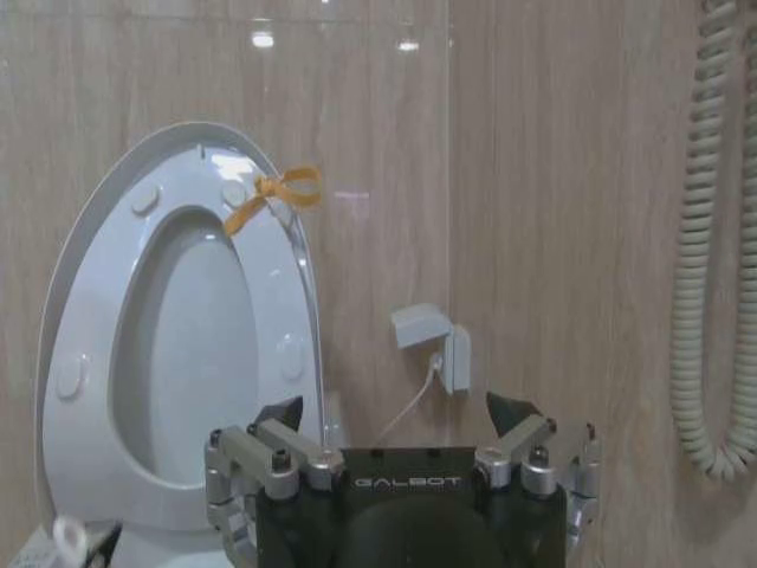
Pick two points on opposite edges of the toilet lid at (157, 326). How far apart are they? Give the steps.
Actual size ≈ 37.9 cm
Edges: (43, 326), (317, 326)
Size in pixels = 317 - 43 = 274 px
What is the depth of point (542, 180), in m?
0.500
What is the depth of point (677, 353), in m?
0.302
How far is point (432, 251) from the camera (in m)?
0.898
